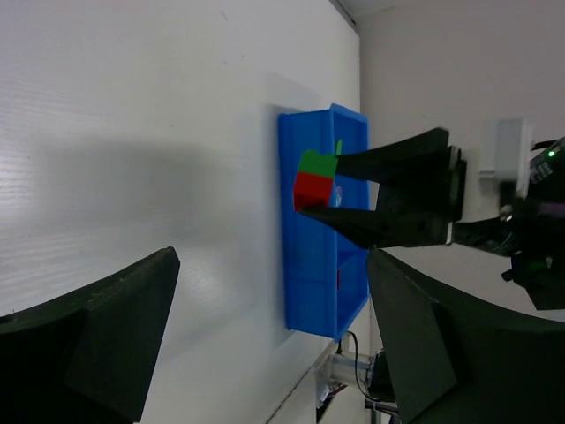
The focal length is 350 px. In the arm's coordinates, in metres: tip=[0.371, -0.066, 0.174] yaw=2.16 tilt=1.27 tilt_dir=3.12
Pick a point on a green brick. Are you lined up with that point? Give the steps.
Green brick: at (316, 163)
Where the gripper would land if lowered vertically: (51, 245)
Offset right in the picture ≈ 0.144 m
Offset up in the picture ≈ 0.064 m
Picture right, in the arm's axes = (cos(yaw), sin(yaw)) = (cos(2.16), sin(2.16)) = (-0.556, 0.831)
Picture up, in the arm's axes = (-sin(yaw), cos(yaw)) = (-0.831, -0.556)
Move = offset right × picture right + offset up × picture up = 0.144 × (-0.556, 0.831) + 0.064 × (-0.831, -0.556) = (-0.133, 0.084) m
Goal = tip + move = (0.371, -0.066) + (-0.133, 0.084) = (0.238, 0.018) m
Distance to move = √((-0.133)² + 0.084²) = 0.157 m
Lined up (within 0.02 m)? 0.157 ≥ 0.02, so no
